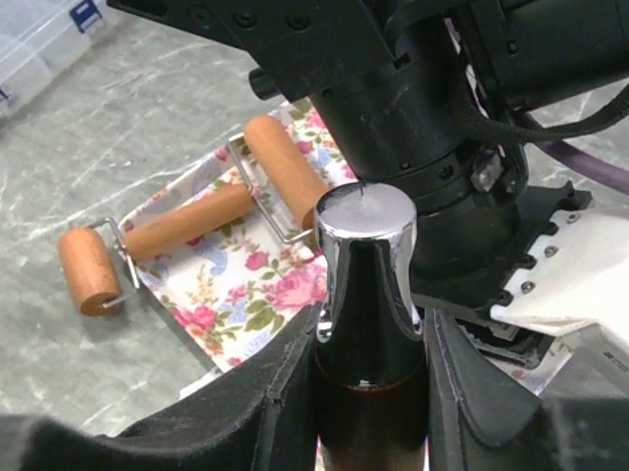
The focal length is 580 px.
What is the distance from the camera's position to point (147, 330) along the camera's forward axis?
0.406 m

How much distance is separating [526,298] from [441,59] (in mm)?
93

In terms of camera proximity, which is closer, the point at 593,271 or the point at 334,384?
the point at 334,384

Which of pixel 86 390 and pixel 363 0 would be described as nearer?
pixel 363 0

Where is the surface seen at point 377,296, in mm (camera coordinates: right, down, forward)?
(11, 11, 102)

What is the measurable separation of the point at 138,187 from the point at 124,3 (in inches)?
13.10

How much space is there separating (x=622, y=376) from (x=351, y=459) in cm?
11.4

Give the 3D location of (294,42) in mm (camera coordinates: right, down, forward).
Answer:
(-5, -53, 163)

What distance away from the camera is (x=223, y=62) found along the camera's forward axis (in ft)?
1.807

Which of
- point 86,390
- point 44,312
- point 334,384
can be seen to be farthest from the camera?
point 44,312

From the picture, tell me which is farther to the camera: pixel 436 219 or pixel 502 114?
pixel 436 219

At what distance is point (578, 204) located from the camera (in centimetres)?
23.3

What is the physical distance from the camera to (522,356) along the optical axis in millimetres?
223

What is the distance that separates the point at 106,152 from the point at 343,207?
0.451 meters

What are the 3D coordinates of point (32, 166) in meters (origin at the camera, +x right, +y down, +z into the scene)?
(-0.230, -0.057, 0.518)

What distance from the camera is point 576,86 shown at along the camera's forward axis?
0.590 feet

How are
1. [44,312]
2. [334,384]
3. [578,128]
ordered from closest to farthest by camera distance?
[334,384] → [578,128] → [44,312]

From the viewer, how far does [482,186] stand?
21.1cm

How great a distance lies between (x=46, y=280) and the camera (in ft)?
1.467

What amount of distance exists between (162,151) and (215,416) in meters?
0.442

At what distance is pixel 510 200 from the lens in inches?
8.81

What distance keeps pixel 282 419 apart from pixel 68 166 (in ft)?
1.540

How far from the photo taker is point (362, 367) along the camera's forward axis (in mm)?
110
